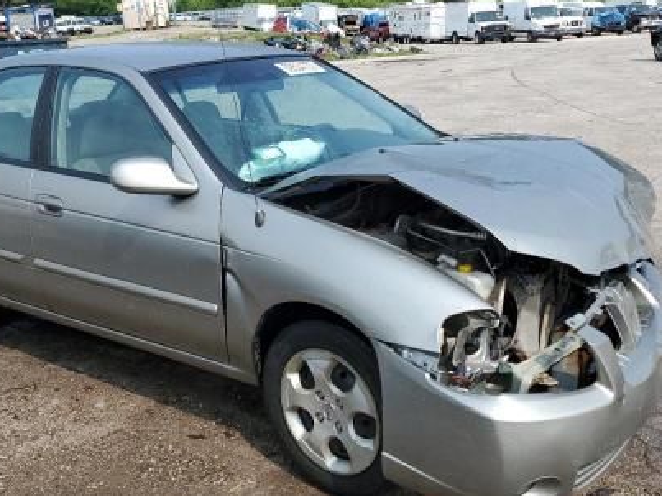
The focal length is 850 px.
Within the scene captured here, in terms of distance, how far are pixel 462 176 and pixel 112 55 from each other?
2.03m

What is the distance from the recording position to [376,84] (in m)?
22.0

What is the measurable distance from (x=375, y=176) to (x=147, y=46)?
6.47 ft

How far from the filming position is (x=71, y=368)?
15.0 ft

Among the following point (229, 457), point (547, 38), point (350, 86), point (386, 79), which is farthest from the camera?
point (547, 38)

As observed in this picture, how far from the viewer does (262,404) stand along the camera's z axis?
13.4 feet

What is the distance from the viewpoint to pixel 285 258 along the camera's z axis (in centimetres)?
316

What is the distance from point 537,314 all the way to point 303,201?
986mm

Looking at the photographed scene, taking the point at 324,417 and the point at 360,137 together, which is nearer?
the point at 324,417

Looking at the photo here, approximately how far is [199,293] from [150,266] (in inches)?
11.8

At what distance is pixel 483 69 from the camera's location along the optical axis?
990 inches

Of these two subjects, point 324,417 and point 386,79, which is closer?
point 324,417

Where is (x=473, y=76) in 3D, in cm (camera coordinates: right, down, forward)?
(378, -455, 2283)

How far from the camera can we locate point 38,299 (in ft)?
14.2

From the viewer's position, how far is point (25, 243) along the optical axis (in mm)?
4209

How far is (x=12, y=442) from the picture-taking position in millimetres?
3799

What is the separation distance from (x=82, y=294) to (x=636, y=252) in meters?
2.48

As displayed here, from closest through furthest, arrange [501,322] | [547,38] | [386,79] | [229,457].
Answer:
[501,322]
[229,457]
[386,79]
[547,38]

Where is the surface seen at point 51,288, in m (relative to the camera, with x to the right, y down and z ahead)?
(-1.40, 0.20, 4.18)

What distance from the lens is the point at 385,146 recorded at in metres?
3.93

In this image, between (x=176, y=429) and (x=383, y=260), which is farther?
(x=176, y=429)

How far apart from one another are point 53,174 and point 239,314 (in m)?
1.36

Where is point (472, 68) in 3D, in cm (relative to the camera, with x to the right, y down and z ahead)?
(426, -544, 2606)
